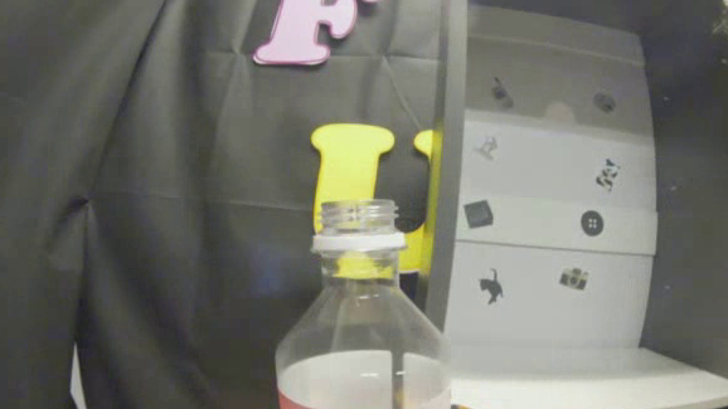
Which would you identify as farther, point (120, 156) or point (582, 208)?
point (120, 156)

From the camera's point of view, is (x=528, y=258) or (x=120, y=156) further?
(x=120, y=156)

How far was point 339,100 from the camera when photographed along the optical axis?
954 millimetres

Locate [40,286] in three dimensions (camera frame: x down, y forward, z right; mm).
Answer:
(213, 713, -769)

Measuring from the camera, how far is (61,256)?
78.9 cm

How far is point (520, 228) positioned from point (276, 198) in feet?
1.774

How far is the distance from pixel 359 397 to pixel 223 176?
89.6 centimetres

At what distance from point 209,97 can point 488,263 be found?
0.825 metres

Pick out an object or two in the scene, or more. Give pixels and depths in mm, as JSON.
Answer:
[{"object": "cabinet", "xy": [571, 134], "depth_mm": 606}]

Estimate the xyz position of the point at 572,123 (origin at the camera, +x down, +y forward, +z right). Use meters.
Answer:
(-0.158, 0.608, 0.353)

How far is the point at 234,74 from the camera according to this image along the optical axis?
98.7 cm

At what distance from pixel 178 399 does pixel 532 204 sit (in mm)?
974

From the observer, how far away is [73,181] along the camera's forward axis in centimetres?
83.6

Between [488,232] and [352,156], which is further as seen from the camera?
[352,156]

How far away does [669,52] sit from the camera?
0.496m

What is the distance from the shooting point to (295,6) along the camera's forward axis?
1.046 m

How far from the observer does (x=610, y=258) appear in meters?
0.567

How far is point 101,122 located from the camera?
0.921 m
